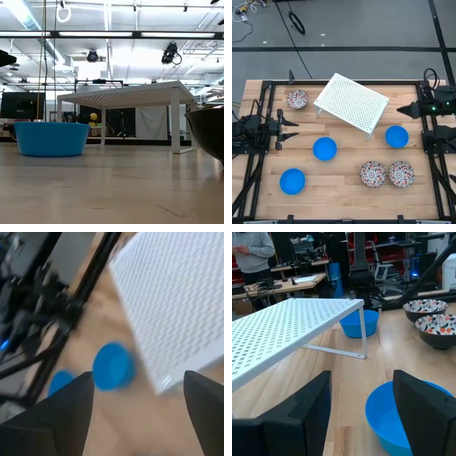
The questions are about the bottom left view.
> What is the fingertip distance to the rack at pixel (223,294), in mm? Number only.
217
